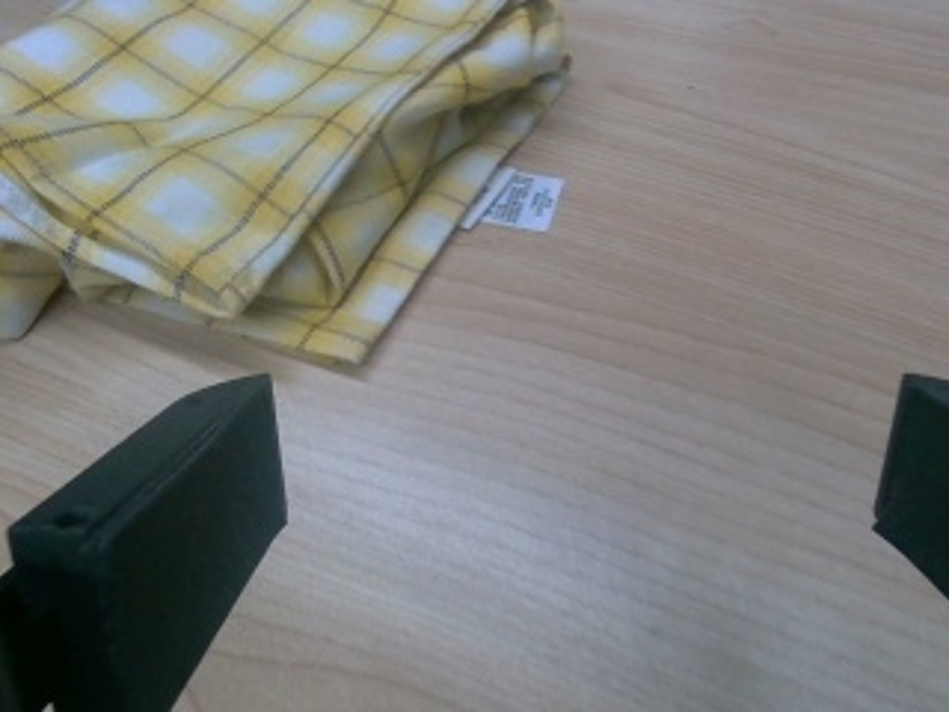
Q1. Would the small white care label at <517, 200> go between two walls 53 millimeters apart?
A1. yep

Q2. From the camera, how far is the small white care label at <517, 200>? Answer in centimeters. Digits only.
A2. 20.9

